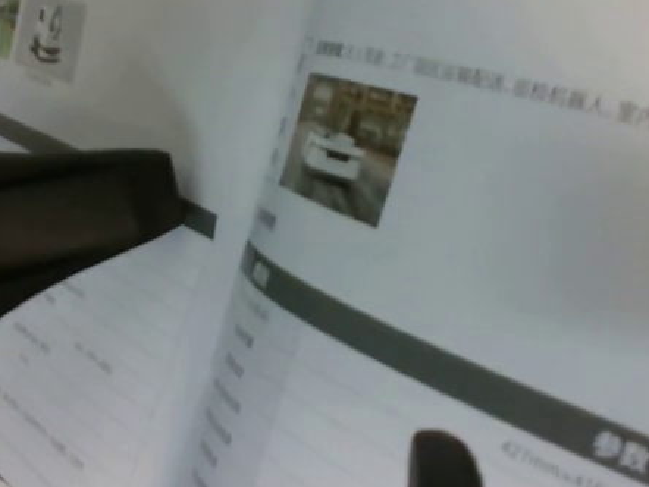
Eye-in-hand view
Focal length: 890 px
Estimate depth: the surface at (356, 264). Report lengths in inches.
7.7
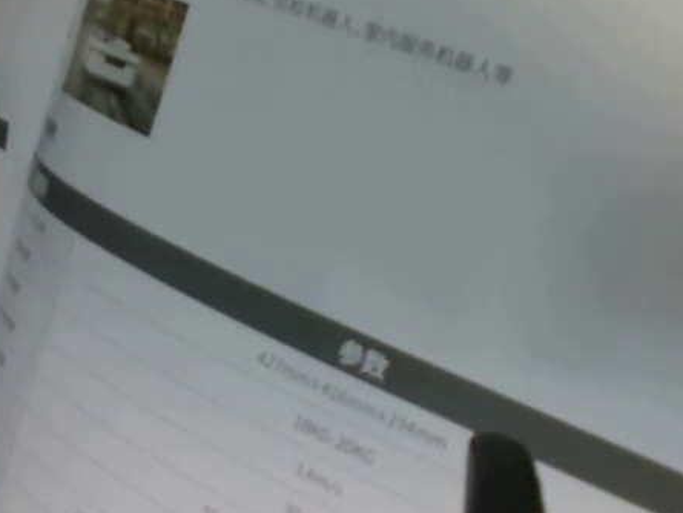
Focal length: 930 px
Estimate depth: the surface at (594, 363). Report lengths in inches.
5.8
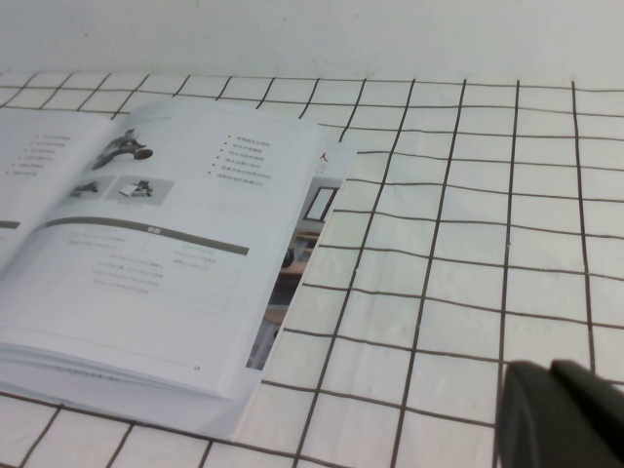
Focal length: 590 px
Estimate depth: the surface at (188, 337). Report lengths in inches.
13.9
